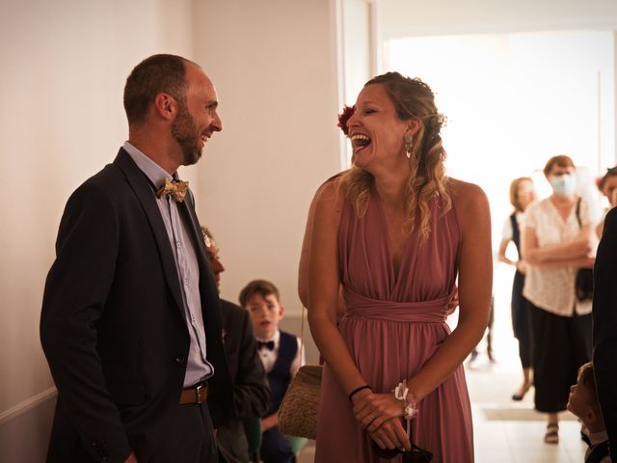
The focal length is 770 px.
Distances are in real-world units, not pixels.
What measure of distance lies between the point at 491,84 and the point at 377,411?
8.70 metres

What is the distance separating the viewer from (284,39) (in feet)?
15.4

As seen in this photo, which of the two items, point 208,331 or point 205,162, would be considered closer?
point 208,331

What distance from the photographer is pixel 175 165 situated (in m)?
2.16

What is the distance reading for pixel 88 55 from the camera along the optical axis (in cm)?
302

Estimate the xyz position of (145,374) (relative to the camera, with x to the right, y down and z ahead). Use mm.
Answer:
(-411, 360, 1938)

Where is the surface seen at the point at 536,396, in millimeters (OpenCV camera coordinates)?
(1574, 1141, 5324)

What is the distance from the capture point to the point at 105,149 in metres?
3.18

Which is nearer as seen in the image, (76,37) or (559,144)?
(76,37)

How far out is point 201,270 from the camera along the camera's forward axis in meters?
2.18

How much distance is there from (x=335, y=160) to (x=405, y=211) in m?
2.31

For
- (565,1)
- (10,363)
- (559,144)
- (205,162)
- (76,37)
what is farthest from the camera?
(559,144)

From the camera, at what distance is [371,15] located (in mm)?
4688

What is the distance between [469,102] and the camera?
10227 mm

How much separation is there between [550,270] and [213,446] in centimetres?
369

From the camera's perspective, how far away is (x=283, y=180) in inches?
188

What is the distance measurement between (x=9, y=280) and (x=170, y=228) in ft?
2.33

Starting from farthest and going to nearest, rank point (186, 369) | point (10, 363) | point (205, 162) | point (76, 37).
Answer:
point (205, 162) → point (76, 37) → point (10, 363) → point (186, 369)

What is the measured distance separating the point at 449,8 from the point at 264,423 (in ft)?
15.4

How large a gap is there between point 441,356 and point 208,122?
35.9 inches

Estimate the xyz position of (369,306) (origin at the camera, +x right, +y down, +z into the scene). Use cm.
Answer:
(17, 21, 220)

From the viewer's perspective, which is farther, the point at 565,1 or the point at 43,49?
the point at 565,1

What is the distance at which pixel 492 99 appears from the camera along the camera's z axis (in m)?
10.1
